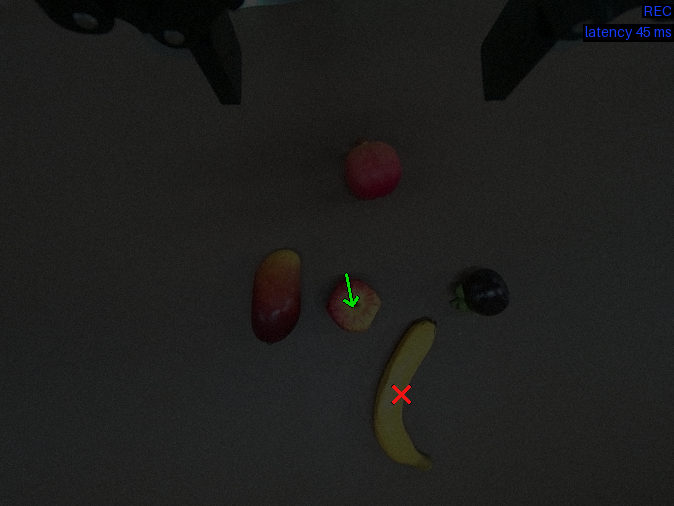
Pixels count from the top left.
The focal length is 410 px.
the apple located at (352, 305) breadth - 58 millimetres
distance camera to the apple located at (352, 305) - 504 millimetres
